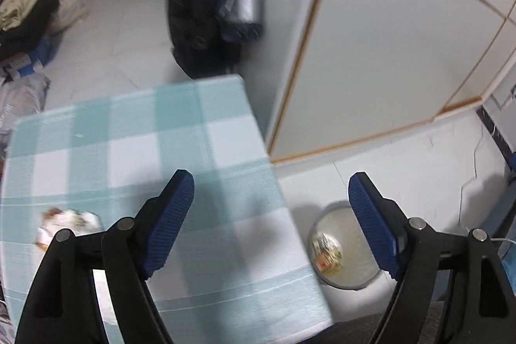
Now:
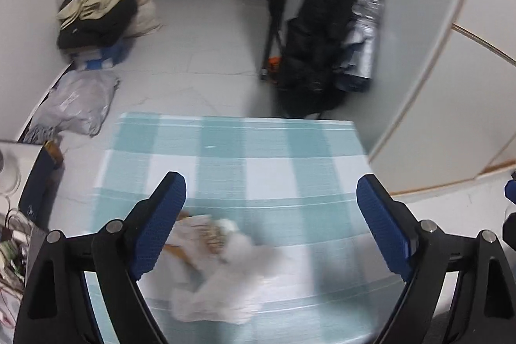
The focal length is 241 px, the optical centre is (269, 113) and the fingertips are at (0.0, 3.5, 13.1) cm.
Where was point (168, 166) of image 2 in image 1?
[47, 164]
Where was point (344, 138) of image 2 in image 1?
[225, 97]
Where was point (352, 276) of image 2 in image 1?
[232, 273]
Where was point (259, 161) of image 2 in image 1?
[123, 142]
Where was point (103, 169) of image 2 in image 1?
[5, 179]
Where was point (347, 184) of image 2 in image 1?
[223, 156]
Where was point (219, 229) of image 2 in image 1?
[83, 224]
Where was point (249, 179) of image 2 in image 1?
[112, 164]
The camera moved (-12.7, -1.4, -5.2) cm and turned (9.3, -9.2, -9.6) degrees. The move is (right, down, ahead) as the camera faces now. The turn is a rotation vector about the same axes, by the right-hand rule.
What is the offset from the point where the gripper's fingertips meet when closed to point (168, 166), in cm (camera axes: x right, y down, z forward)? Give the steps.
Same point in image 1: (47, 164)
Lens distortion: too large to triangulate
Depth by eye ≈ 28.9 cm
Right of the camera ≈ -13.1 cm
Down from the camera ≈ 6.9 cm
Offset = (right, down, depth) - fingertips = (-13.1, 6.9, 28.9) - (0.0, 3.5, 13.1) = (-13.1, 3.4, 15.8) cm
Would closing now pinch that exact spot? no
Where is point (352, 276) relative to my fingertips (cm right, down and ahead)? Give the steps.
Same point in image 1: (232, 273)
Lens distortion: too large to triangulate
Depth by eye ≈ 21.6 cm
Right of the camera ≈ 9.4 cm
Down from the camera ≈ 18.5 cm
Offset = (right, down, depth) - fingertips = (9.4, 18.5, 21.6) - (0.0, 3.5, 13.1) = (9.4, 15.0, 8.5) cm
Would closing now pinch that exact spot? no
